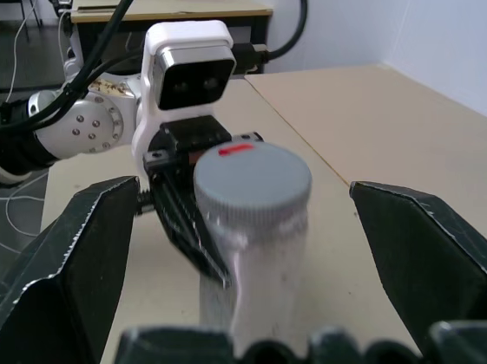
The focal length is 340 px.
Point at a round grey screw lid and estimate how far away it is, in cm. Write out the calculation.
Position in the image: (249, 182)
Opposite edges: (194, 184), (311, 184)
Apparent span = 311 - 194 = 117 px
Real span ≈ 4.3 cm
Distance from the camera = focal length * real span / apparent span = 340 * 4.3 / 117 = 12.5 cm
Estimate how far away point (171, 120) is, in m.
0.203
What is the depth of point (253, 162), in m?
0.138
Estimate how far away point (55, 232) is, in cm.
6.6
